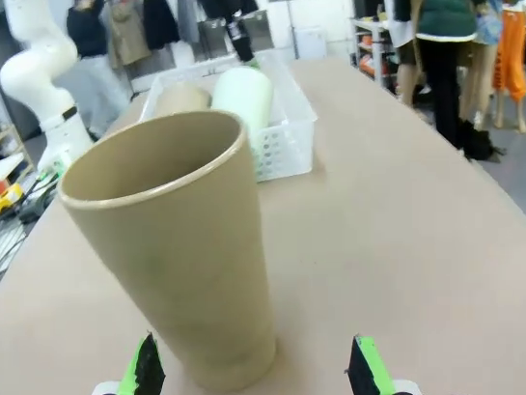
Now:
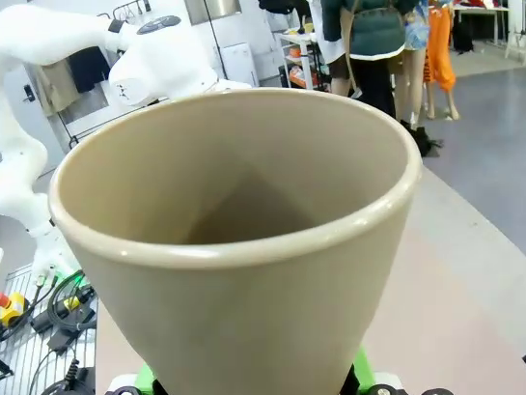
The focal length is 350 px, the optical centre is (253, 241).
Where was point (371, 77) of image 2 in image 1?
[437, 62]
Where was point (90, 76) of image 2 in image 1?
[160, 34]
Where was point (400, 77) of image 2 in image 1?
[468, 72]
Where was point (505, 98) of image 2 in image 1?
out of view
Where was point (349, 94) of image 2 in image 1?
[415, 82]
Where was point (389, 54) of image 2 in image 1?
[457, 38]
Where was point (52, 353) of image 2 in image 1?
[24, 240]
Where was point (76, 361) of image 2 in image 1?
hidden
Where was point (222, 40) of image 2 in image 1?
[297, 21]
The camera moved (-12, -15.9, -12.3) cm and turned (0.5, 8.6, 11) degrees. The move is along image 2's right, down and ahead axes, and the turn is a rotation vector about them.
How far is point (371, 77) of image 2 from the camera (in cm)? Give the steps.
Match in image 1: (437, 62)
Lens distortion: too large to triangulate
Depth by eye ≈ 171.3 cm
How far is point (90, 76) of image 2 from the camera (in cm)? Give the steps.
Match in image 1: (160, 34)
Lens distortion: too large to triangulate
Depth by eye ≈ 314.7 cm
